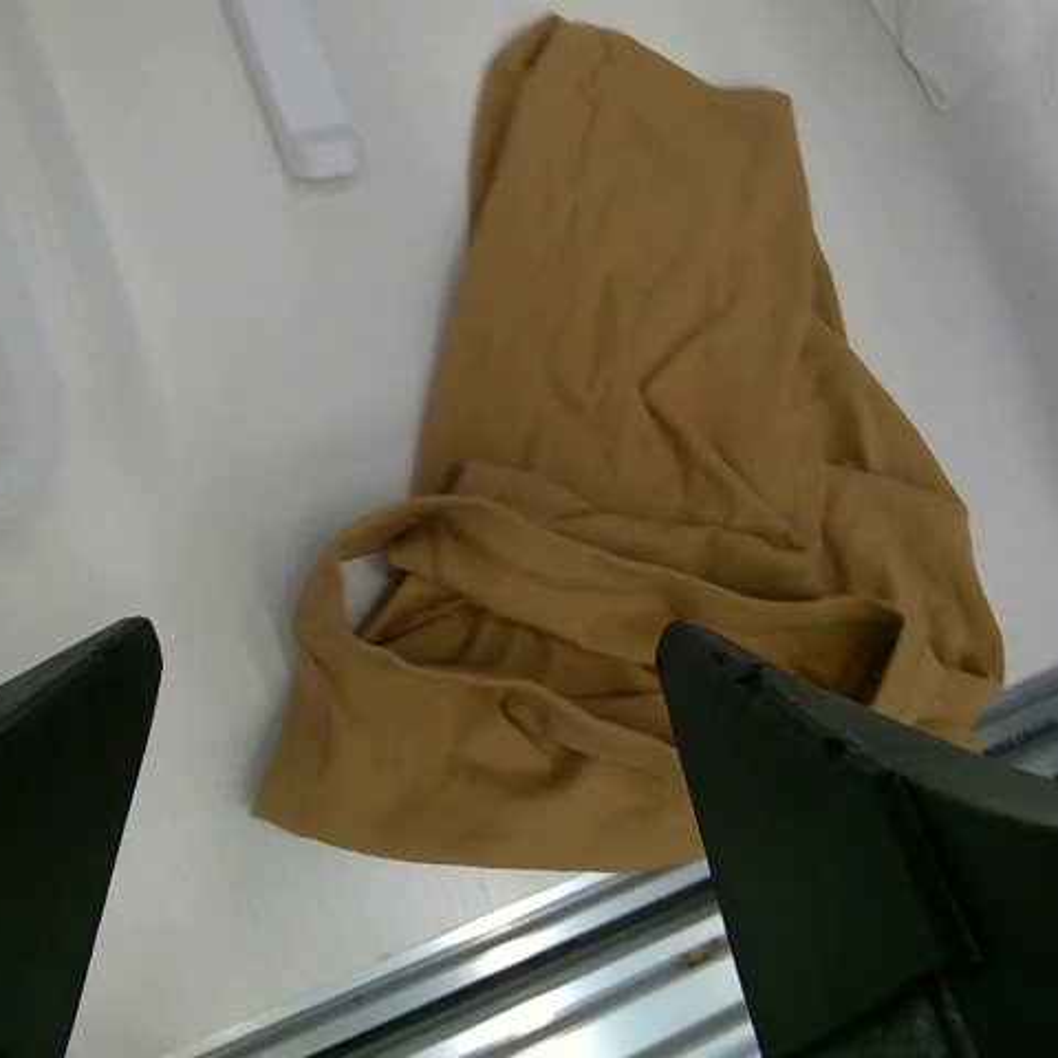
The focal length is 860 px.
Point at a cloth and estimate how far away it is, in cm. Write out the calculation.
Position in the image: (660, 439)
Edge pixels: (568, 867), (807, 201)
Size in pixels = √((807 − 568)² + (867 − 201)²) = 708 px
True size ≈ 33.9 cm
Depth = focal length × true size / size in pixels = 860 × 33.9 / 708 = 41.2 cm
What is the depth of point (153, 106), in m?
0.38
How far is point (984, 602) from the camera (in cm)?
41.0
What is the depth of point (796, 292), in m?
0.42
